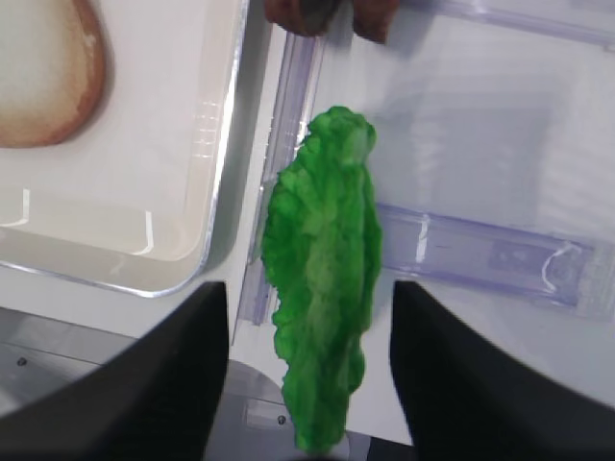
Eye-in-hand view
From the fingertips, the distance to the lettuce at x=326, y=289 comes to 2.6 centimeters.
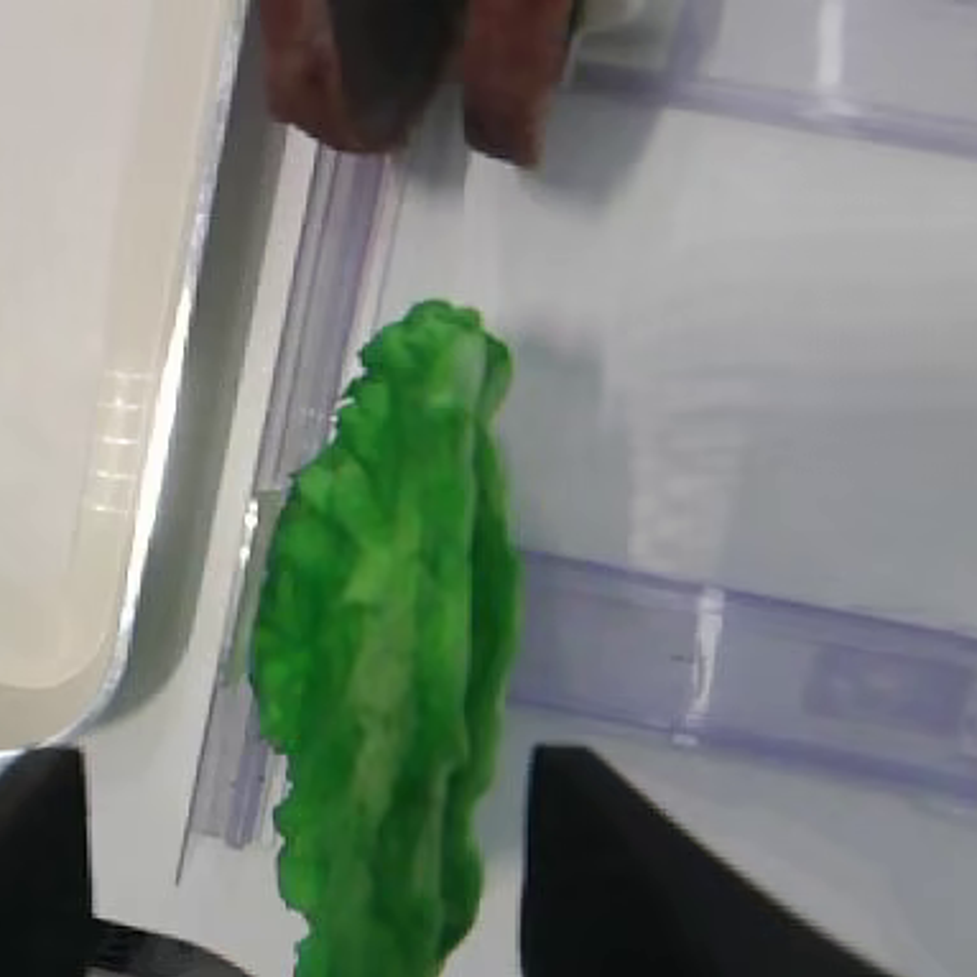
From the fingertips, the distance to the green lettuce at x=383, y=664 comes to 6.8 centimeters.
